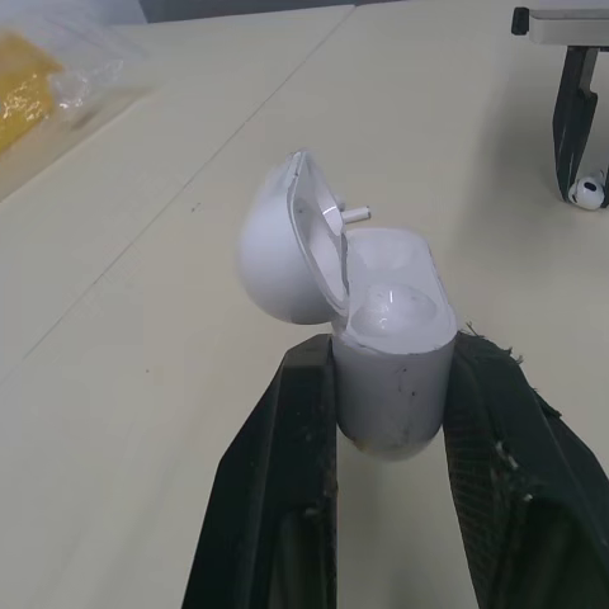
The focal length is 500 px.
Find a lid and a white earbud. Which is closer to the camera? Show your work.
Lid: at (291, 256), depth ~ 7.7 cm
White earbud: at (588, 193), depth ~ 24.0 cm
Compare the depths: 7.7 < 24.0
Closer to the camera: lid
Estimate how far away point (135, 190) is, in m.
0.347
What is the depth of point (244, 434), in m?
0.069
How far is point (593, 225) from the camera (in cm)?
23.7
